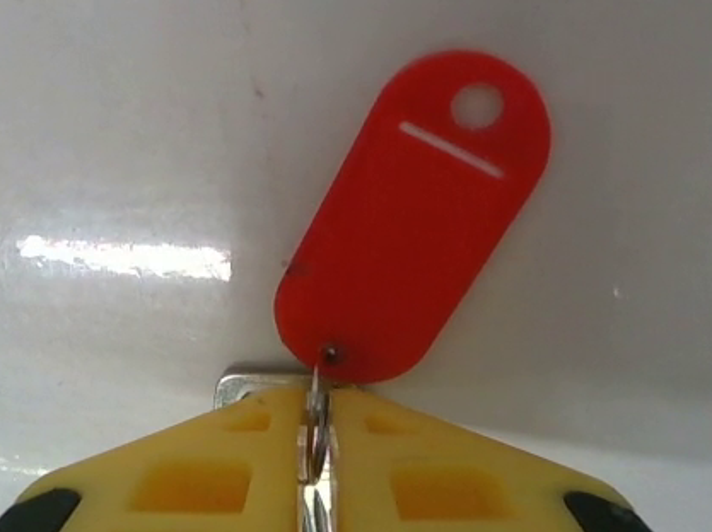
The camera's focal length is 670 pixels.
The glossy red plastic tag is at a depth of 8.3 cm.
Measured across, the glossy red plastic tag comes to 2.1 cm.
